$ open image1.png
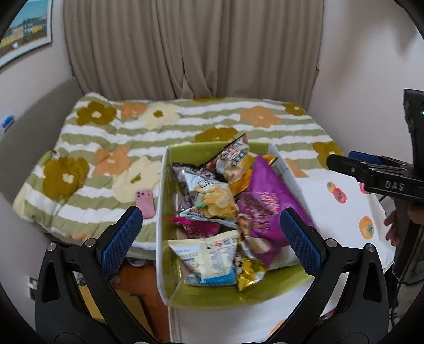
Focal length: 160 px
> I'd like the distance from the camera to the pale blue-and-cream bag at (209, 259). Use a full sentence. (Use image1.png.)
The pale blue-and-cream bag at (209, 259) has a depth from the camera of 219 mm.
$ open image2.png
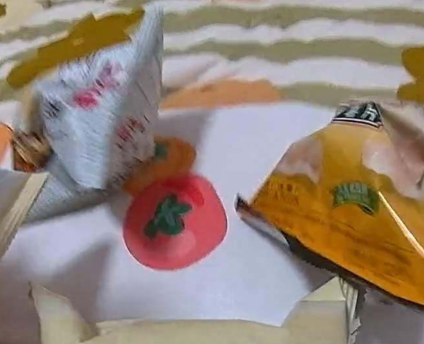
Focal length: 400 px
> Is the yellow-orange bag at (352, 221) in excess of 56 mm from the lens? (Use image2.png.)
yes
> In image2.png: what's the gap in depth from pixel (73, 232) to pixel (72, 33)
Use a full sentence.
Taking pixel (73, 232) as the reference, pixel (72, 33) is farther away by 562 mm.
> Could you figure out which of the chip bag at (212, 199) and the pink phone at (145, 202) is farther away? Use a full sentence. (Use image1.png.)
Seen from the camera, of the chip bag at (212, 199) and the pink phone at (145, 202) the further one is the pink phone.
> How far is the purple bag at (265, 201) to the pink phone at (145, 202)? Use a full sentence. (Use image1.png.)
The distance of the purple bag at (265, 201) from the pink phone at (145, 202) is about 508 mm.
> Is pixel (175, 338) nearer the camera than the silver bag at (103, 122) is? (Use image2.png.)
yes
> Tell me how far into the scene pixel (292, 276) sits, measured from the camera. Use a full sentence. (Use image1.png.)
In camera coordinates, pixel (292, 276) has a depth of 187 mm.
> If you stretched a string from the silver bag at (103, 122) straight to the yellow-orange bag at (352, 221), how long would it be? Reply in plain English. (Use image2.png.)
Straight-line distance, the silver bag at (103, 122) to the yellow-orange bag at (352, 221): 111 mm.
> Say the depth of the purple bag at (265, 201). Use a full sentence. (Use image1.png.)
From the lens, the purple bag at (265, 201) is about 194 mm away.
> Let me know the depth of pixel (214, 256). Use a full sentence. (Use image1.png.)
The z-distance from the camera to pixel (214, 256) is 221 mm.
